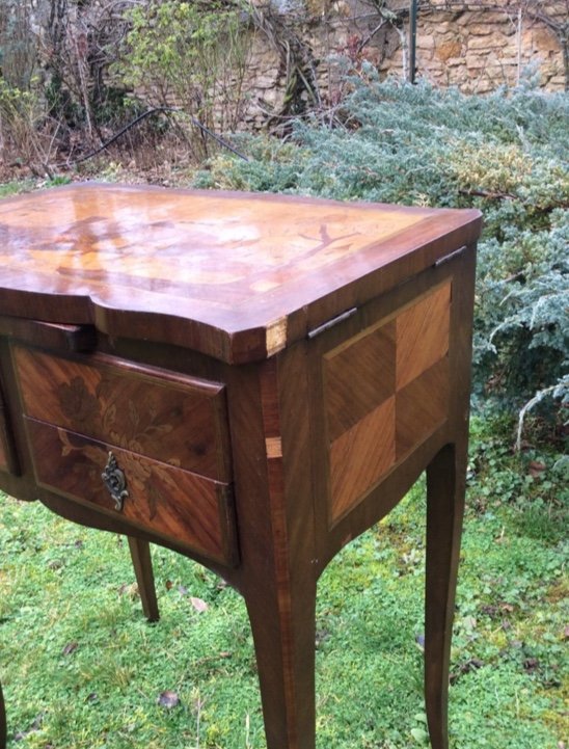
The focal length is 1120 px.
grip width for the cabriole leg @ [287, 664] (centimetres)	5.7
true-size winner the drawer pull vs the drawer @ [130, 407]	drawer
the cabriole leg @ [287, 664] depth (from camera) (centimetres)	111.2
